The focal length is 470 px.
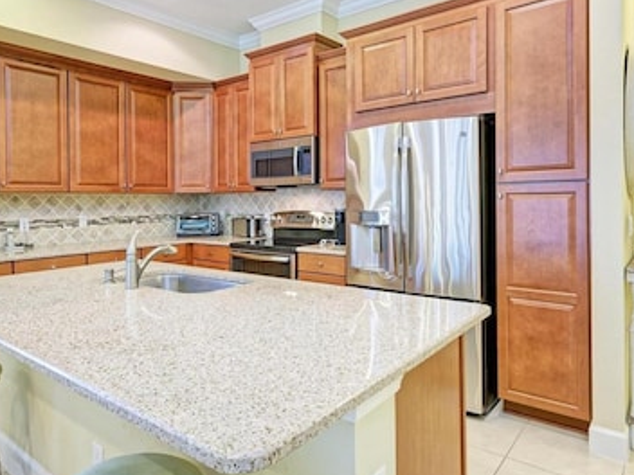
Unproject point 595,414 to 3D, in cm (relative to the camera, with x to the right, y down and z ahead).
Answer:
(136, 86, 254)

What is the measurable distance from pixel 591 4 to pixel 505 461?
2.27 meters

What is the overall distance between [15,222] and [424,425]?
3.64 metres

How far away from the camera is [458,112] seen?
286 centimetres

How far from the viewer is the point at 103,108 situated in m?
3.94

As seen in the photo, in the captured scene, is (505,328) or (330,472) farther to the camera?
(505,328)

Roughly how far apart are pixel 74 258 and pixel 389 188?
246cm

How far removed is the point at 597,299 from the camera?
2.47 meters

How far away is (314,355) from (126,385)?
440mm

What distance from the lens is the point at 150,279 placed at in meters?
2.39

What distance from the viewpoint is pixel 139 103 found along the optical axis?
4.25 meters

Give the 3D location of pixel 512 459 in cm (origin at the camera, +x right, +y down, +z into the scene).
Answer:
(93, 106, 248)

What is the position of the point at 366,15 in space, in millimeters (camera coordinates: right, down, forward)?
(417, -1937, 3957)

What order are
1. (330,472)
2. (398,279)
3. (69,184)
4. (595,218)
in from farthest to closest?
(69,184) → (398,279) → (595,218) → (330,472)

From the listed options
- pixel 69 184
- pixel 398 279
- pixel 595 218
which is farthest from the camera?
pixel 69 184

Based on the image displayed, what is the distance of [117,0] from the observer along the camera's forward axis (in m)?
3.62

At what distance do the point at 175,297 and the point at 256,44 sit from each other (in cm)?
364

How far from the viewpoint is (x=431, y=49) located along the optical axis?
9.51 ft

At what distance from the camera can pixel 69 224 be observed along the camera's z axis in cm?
406

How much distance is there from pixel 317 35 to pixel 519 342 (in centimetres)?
270

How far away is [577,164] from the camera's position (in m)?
2.49

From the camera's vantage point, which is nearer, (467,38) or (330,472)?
(330,472)

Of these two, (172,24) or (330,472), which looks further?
(172,24)
